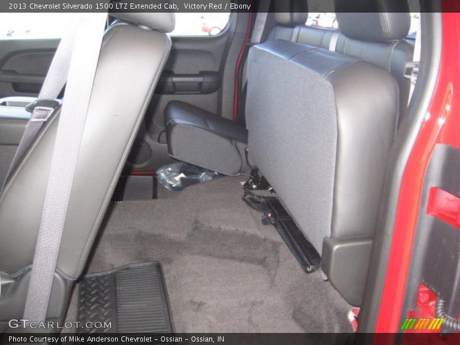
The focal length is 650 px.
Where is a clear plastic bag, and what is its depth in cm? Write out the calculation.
Pixel: (183, 176)
Endpoints: (157, 176), (222, 175)
Size in pixels = sqrt((222 - 157)^2 + (176 - 175)^2) = 65 px
Physical size: about 39.2 cm
Depth = focal length * physical size / size in pixels = 650 * 39.2 / 65 = 392.0 cm
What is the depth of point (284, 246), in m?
3.150
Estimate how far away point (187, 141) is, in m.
3.452
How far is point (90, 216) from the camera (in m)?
2.143
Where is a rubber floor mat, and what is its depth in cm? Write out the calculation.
Pixel: (125, 301)
Endpoints: (78, 305), (167, 298)
Size in pixels = sqrt((167 - 78)^2 + (305 - 298)^2) = 89 px
Physical size: about 37.0 cm
Depth = focal length * physical size / size in pixels = 650 * 37.0 / 89 = 270.2 cm
